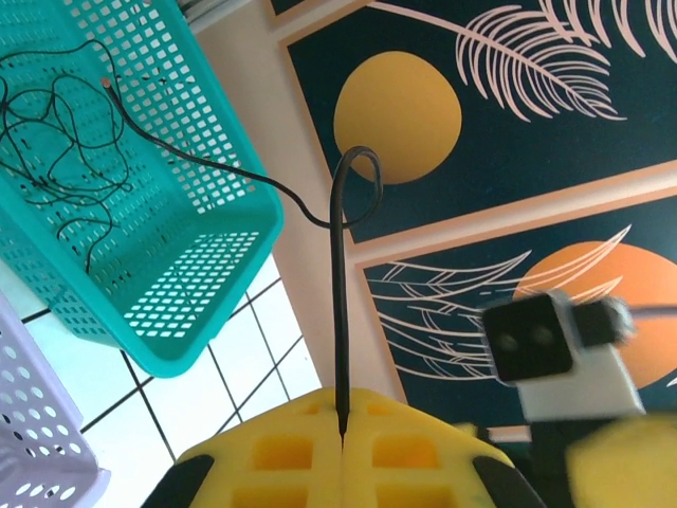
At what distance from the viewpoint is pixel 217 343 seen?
1.628 feet

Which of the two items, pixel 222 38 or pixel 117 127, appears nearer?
pixel 117 127

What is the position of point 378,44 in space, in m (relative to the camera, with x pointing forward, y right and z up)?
(0.562, 0.056, 0.285)

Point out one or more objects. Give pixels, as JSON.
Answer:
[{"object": "thin black cable", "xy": [339, 296]}, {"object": "teal basket", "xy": [159, 349]}]

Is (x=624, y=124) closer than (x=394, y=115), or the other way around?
(x=624, y=124)

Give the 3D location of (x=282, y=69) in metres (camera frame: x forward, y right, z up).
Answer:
(0.614, -0.079, 0.276)

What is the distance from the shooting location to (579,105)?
50.3 cm

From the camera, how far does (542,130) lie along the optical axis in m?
0.526

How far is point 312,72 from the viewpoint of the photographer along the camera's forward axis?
0.603 m

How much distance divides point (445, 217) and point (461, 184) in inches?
2.02

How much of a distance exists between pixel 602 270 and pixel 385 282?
298 mm

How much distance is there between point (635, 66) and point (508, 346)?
45.0cm

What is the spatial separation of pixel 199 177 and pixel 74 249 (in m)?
0.157

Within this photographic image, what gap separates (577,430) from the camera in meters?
0.184

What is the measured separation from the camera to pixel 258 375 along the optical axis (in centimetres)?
55.2

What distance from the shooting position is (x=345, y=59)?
58.3cm

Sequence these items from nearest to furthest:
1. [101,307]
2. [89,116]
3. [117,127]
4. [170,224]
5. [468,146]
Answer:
1. [101,307]
2. [89,116]
3. [117,127]
4. [170,224]
5. [468,146]

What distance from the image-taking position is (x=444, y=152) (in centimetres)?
57.6
